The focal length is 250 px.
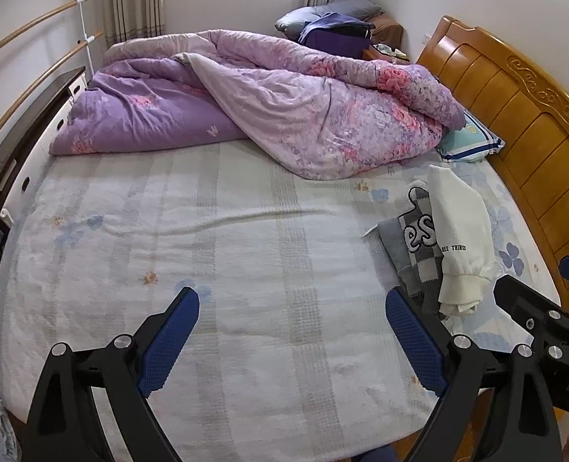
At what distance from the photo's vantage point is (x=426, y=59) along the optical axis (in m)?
1.244

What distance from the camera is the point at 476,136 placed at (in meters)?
0.894

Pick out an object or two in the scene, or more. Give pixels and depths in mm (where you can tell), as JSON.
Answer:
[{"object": "rumpled purple floral quilt", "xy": [292, 111], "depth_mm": 750}, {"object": "wooden headboard", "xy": [539, 140]}, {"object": "bed", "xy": [230, 243], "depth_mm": 609}, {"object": "striped pillow", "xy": [471, 142], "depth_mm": 891}]

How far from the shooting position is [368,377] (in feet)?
1.533

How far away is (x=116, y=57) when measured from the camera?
0.867 metres

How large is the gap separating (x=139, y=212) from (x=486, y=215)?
0.976 m

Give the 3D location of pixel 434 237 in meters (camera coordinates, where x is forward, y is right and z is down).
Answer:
(0.497, 0.337, 0.018)

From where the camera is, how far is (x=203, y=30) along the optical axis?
85.44 inches

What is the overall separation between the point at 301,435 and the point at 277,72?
3.590 feet

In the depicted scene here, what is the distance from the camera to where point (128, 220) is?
599 mm

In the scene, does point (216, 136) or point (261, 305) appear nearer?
point (261, 305)

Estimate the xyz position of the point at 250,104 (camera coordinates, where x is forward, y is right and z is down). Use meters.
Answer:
(0.724, -0.108, -0.399)

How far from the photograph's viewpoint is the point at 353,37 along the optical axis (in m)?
1.589

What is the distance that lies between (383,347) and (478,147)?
1.025 m

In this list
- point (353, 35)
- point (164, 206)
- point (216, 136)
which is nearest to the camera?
point (164, 206)

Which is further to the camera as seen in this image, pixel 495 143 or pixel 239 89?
pixel 495 143

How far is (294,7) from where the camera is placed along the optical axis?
2.092 meters

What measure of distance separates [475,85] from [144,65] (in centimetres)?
171.5
